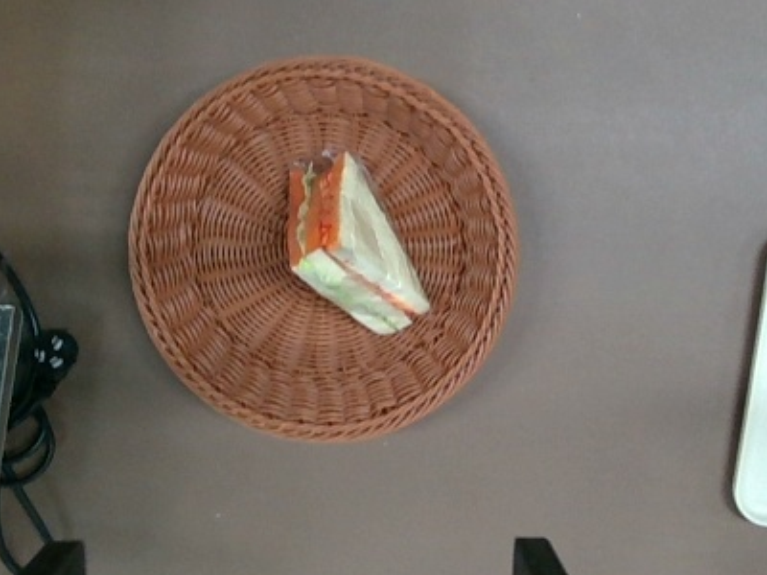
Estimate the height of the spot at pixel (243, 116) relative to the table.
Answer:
3.7 centimetres
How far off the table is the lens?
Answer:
60.8 centimetres
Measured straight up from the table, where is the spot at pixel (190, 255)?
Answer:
1.8 centimetres
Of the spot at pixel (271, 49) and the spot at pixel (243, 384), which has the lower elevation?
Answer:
the spot at pixel (271, 49)
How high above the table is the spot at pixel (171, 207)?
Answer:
3.9 centimetres
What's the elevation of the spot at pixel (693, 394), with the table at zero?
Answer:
0.0 centimetres
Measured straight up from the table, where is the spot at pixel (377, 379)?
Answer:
2.4 centimetres
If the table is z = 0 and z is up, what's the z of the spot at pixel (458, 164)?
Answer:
3.6 centimetres
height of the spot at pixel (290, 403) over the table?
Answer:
3.8 centimetres
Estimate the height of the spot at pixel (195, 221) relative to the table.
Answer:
1.9 centimetres
